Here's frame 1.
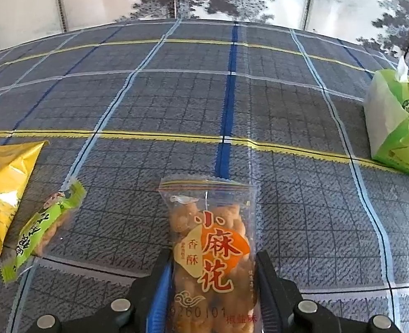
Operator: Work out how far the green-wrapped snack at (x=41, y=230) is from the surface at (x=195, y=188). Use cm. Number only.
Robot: 9.2
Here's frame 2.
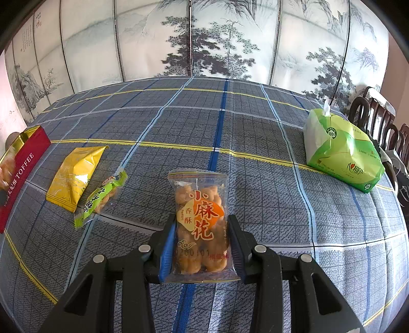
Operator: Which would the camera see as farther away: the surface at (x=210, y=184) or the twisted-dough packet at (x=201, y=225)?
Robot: surface at (x=210, y=184)
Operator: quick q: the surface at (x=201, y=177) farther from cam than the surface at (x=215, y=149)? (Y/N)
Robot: N.
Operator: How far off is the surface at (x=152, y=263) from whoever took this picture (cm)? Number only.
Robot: 6.8
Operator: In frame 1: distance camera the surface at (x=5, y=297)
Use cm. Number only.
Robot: 10.1
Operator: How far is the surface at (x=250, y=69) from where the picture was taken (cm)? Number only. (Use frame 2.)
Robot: 74.8
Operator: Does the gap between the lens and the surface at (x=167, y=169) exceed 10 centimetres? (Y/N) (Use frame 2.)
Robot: Y.
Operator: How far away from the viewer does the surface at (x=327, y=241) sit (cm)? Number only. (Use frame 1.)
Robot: 13.0
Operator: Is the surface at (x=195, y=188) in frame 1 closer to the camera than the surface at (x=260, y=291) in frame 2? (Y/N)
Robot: N.
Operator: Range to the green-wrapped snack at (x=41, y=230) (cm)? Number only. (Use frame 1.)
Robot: 12.0
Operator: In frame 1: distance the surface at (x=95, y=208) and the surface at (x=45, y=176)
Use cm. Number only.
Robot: 5.8
